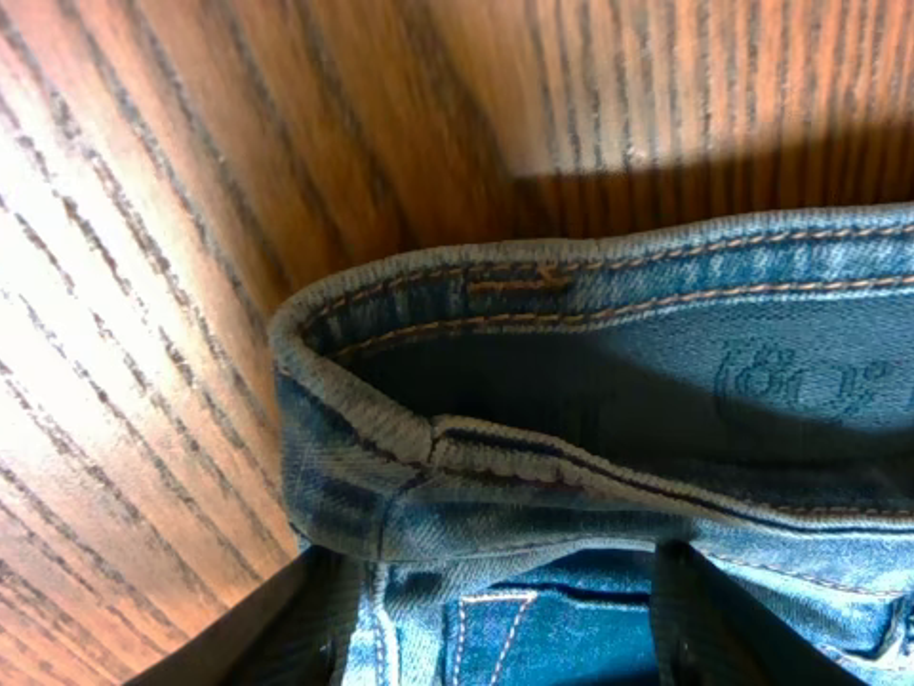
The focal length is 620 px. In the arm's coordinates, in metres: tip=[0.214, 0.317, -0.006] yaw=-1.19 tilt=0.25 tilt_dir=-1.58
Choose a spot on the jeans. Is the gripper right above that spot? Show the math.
Jeans: at (796, 389)
Where the gripper would land: (502, 563)
Error right in the picture ~ 0.046 m
Error up in the picture ~ 0.025 m
Picture right, in the arm's axes = (cos(yaw), sin(yaw)) = (cos(-1.19), sin(-1.19)) = (0.372, -0.928)
Picture up, in the arm's axes = (-sin(yaw), cos(yaw)) = (0.928, 0.372)
Move = error right * picture right + error up * picture up = 0.046 * (0.372, -0.928) + 0.025 * (0.928, 0.372) = (0.040, -0.033) m
New position = tip + move = (0.214, 0.317) + (0.040, -0.033) = (0.254, 0.284) m
Distance to move = sqrt(0.040**2 + (-0.033)**2) = 0.052 m
Lined up (within 0.02 m)? 0.052 >= 0.02, so no
